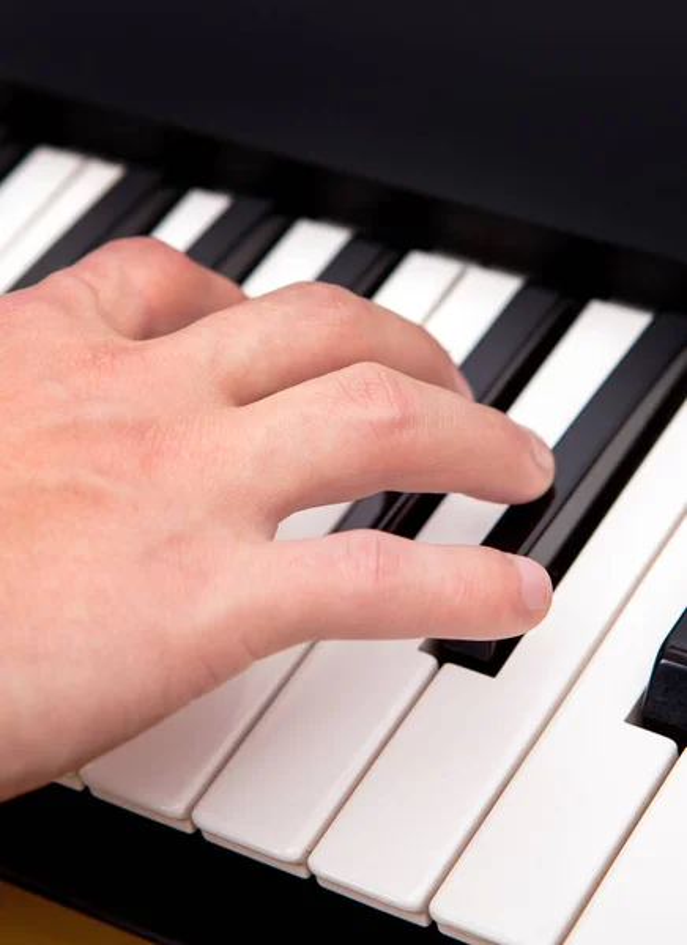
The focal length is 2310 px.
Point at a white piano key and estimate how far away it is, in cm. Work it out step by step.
Location: (484, 706)
Edge pixels: (380, 904), (649, 318)
Span in pixels = √((649 − 380)² + (904 − 318)²) = 645 px
Actual span ≈ 12.1 cm
Distance from the camera = focal length × actual span / span in pixels = 2310 × 12.1 / 645 = 43.3 cm
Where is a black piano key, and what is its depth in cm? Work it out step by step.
Location: (487, 386)
Edge pixels: (358, 528), (557, 295)
Span in pixels = √((557 − 358)² + (528 − 295)²) = 306 px
Actual span ≈ 6.8 cm
Distance from the camera = focal length × actual span / span in pixels = 2310 × 6.8 / 306 = 51.3 cm
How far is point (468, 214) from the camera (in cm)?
53.3
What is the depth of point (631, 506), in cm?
47.3
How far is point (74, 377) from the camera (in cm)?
44.7
